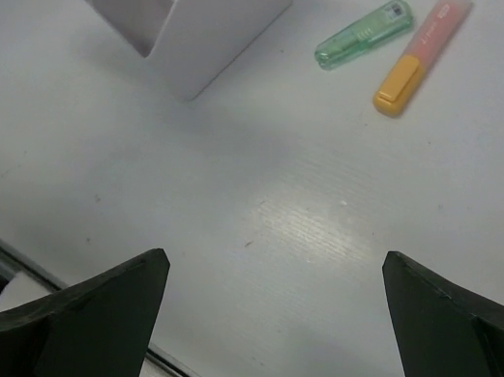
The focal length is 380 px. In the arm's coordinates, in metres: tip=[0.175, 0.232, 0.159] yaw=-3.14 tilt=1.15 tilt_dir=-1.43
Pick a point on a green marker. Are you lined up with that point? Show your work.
Green marker: at (390, 20)
Going straight down, the gripper lands at: (340, 285)
Error right in the picture ~ 0.050 m
Error up in the picture ~ 0.215 m
Picture right, in the arm's axes = (cos(yaw), sin(yaw)) = (cos(-3.14), sin(-3.14)) = (-1.000, -0.002)
Picture up, in the arm's axes = (-sin(yaw), cos(yaw)) = (0.002, -1.000)
Move = error right * picture right + error up * picture up = 0.050 * (-1.000, -0.002) + 0.215 * (0.002, -1.000) = (-0.050, -0.215) m
New position = tip + move = (0.175, 0.232) + (-0.050, -0.215) = (0.125, 0.017) m
Length of the move = sqrt((-0.050)**2 + (-0.215)**2) = 0.221 m
Lined up (within 0.02 m)? 0.221 >= 0.02, so no
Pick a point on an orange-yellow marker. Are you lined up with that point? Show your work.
Orange-yellow marker: at (450, 11)
Going straight down, the gripper lands at: (340, 285)
Error right in the picture ~ 0.097 m
Error up in the picture ~ 0.218 m
Picture right, in the arm's axes = (cos(yaw), sin(yaw)) = (cos(-3.14), sin(-3.14)) = (-1.000, -0.002)
Picture up, in the arm's axes = (-sin(yaw), cos(yaw)) = (0.002, -1.000)
Move = error right * picture right + error up * picture up = 0.097 * (-1.000, -0.002) + 0.218 * (0.002, -1.000) = (-0.097, -0.218) m
New position = tip + move = (0.175, 0.232) + (-0.097, -0.218) = (0.078, 0.014) m
Length of the move = sqrt((-0.097)**2 + (-0.218)**2) = 0.239 m
Lined up (within 0.02 m)? 0.239 >= 0.02, so no
